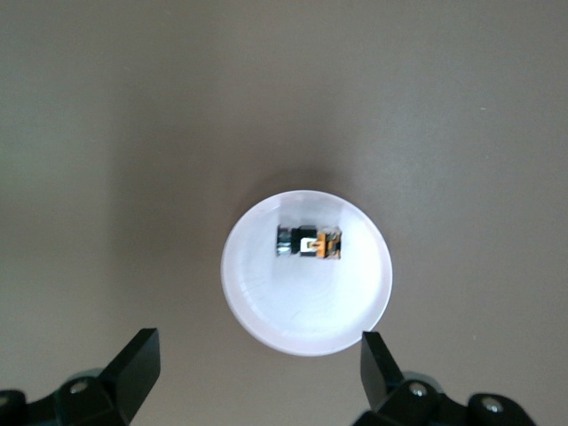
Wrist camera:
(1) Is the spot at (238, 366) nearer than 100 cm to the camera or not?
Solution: Yes.
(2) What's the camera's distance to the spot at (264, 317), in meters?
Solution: Roughly 0.402 m.
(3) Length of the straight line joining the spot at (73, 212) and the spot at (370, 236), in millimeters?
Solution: Roughly 364 mm.
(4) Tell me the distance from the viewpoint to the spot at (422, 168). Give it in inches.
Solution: Roughly 14.0 in.
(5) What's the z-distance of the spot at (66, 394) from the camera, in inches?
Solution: Roughly 4.0 in.
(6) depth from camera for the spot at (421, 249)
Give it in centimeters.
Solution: Roughly 36.7 cm.
